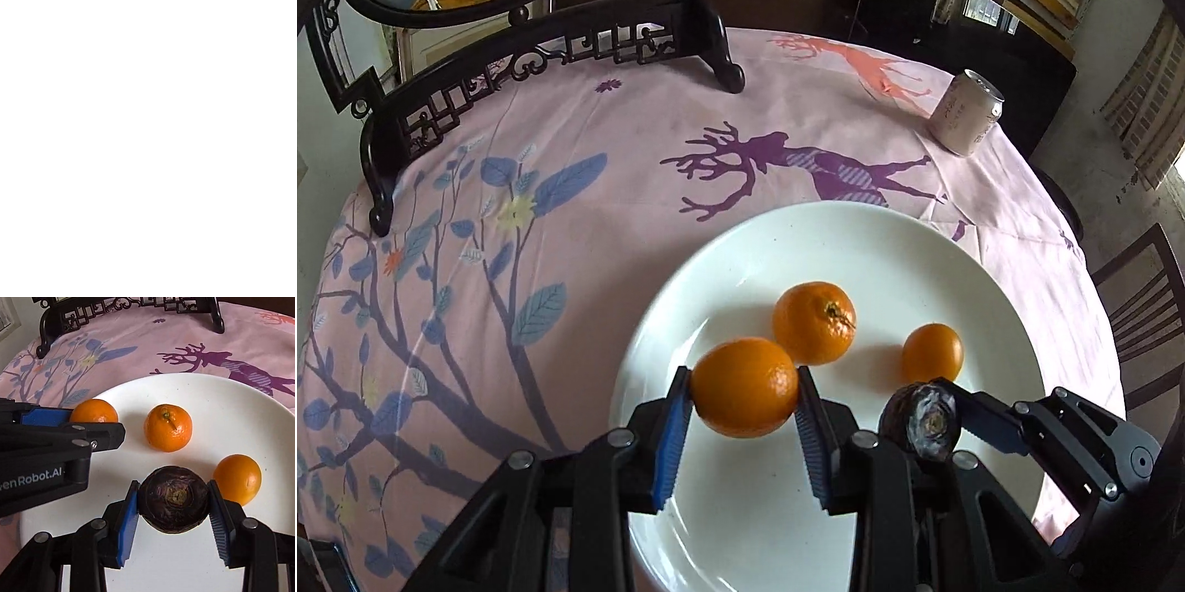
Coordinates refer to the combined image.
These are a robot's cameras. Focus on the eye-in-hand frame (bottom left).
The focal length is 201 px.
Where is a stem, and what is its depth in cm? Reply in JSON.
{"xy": [166, 415], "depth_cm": 15.4}
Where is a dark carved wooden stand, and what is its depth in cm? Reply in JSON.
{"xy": [129, 304], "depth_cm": 34.0}
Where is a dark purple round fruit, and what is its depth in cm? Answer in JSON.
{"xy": [174, 499], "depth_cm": 10.3}
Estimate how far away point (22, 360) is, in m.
0.344
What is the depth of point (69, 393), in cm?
24.7
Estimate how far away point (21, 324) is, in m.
0.814
